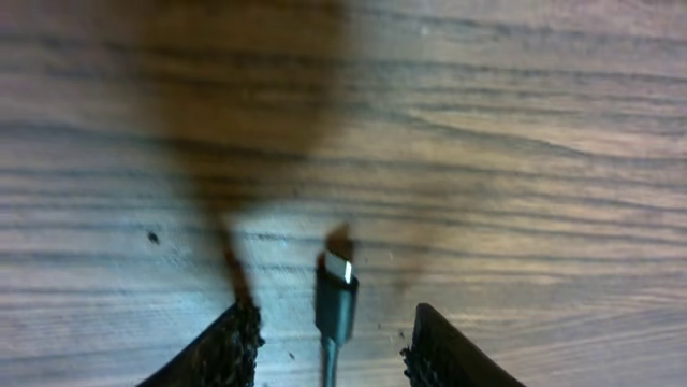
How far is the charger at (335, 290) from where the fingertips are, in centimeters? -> Around 0.8 cm to the charger at (335, 290).
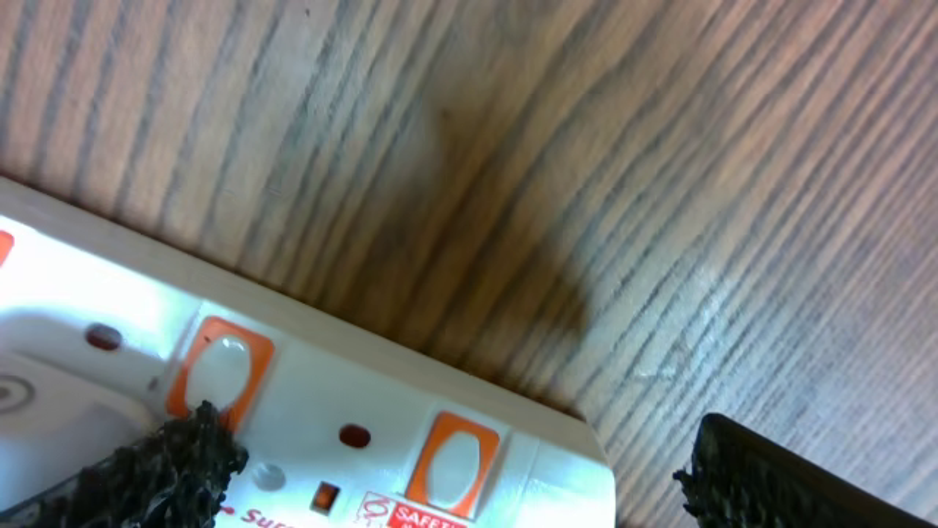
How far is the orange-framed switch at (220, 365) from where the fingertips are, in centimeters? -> Around 5.3 cm to the orange-framed switch at (220, 365).
